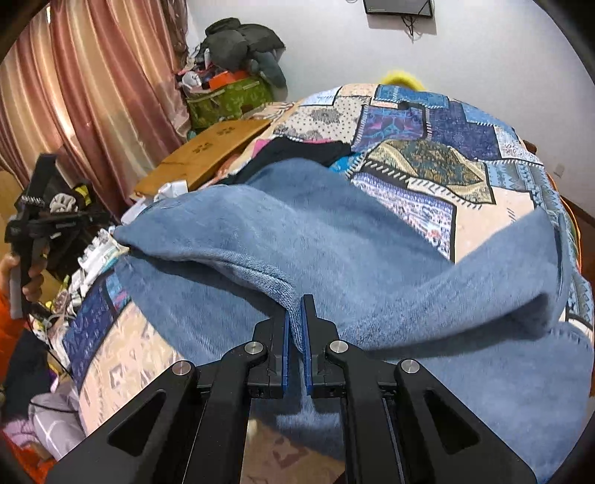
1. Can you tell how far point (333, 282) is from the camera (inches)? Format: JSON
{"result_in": 6.1}
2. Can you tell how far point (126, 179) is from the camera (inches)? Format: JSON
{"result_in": 50.7}
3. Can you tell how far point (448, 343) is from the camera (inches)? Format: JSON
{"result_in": 4.4}
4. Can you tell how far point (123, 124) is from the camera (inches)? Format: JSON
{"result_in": 44.8}
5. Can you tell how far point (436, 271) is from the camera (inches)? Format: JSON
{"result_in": 6.4}
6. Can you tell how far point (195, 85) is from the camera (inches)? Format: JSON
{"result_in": 54.6}
